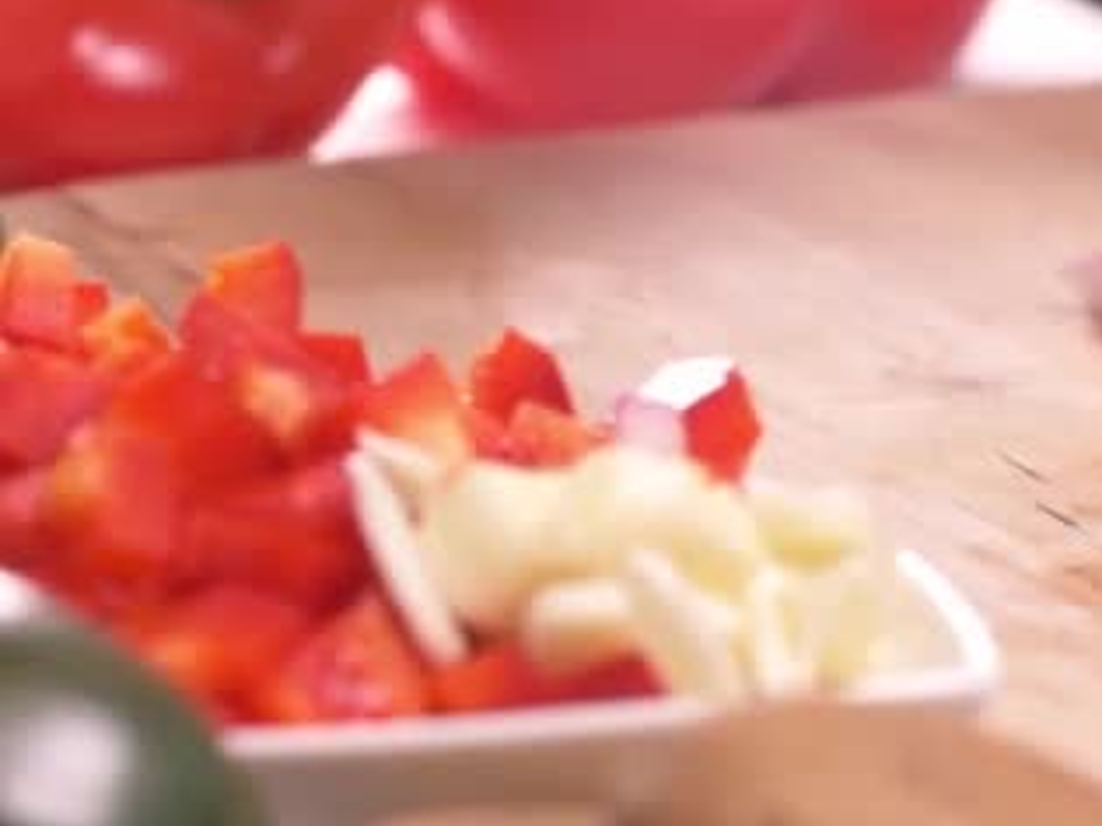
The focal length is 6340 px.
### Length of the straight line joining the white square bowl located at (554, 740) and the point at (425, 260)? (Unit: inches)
12.2 in

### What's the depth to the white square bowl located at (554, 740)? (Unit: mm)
747 mm

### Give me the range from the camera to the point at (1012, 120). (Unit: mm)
1150 mm

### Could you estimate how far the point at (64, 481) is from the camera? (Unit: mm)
782 mm

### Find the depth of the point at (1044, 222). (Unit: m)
1.088 m

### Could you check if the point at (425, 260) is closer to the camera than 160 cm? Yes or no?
yes

